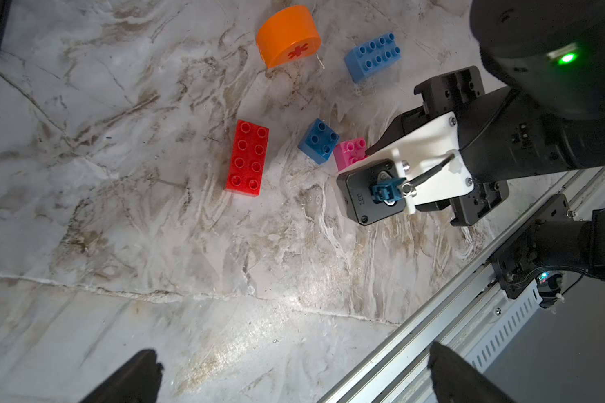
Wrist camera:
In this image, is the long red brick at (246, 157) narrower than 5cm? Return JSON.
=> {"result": true}
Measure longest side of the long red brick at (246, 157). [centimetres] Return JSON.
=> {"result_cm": 6.5}
